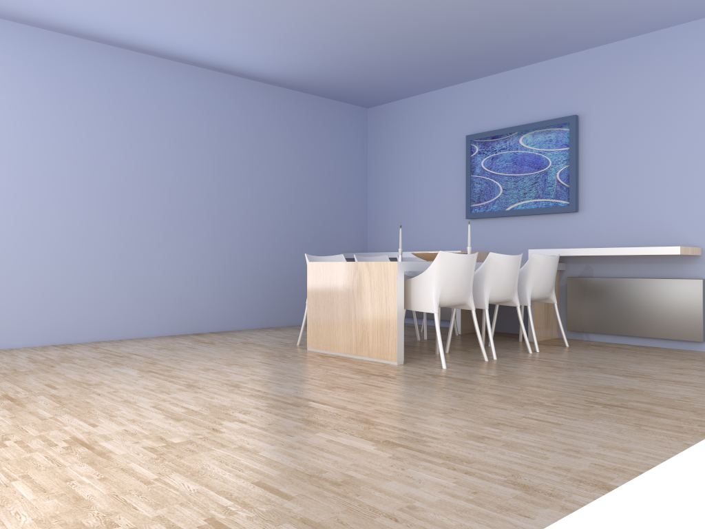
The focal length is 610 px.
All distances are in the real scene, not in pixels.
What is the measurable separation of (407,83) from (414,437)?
5068 millimetres

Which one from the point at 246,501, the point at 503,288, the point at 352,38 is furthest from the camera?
the point at 352,38

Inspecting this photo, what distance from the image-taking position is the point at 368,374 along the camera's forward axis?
3873 millimetres

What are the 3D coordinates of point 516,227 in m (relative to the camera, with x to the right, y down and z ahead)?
(1.66, -0.37, 6.22)

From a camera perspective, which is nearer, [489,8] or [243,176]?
[489,8]

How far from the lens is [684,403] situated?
3.07 metres

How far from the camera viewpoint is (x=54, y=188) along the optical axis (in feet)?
17.3

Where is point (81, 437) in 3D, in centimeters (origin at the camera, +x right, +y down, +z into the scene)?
(-108, 69, 244)

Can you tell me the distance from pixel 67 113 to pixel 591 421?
4849mm

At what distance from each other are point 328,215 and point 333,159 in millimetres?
694

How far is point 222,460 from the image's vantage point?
2.16 meters

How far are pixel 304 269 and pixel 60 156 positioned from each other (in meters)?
2.86

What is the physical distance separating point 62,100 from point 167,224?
55.9 inches

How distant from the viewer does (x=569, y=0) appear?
4.62 meters

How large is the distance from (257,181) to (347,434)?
4.59 metres

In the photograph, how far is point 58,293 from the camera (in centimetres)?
528

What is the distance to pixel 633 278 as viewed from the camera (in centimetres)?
527

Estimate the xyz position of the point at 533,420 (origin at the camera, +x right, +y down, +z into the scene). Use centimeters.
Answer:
(81, 70, 273)

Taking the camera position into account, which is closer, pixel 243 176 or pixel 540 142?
pixel 540 142

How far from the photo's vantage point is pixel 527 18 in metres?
4.96

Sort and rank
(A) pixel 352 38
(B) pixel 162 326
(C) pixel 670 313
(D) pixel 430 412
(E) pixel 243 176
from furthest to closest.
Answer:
1. (E) pixel 243 176
2. (B) pixel 162 326
3. (A) pixel 352 38
4. (C) pixel 670 313
5. (D) pixel 430 412

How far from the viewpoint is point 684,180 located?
505 centimetres

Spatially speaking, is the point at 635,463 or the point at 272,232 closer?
the point at 635,463
